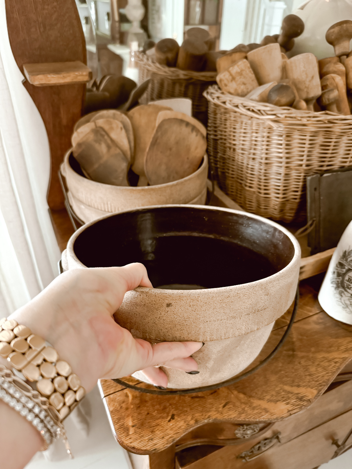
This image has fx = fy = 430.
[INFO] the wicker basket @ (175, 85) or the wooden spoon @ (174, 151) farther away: wicker basket
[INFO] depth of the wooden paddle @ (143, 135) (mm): 700
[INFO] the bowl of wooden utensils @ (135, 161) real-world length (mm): 225
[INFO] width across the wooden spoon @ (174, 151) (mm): 113
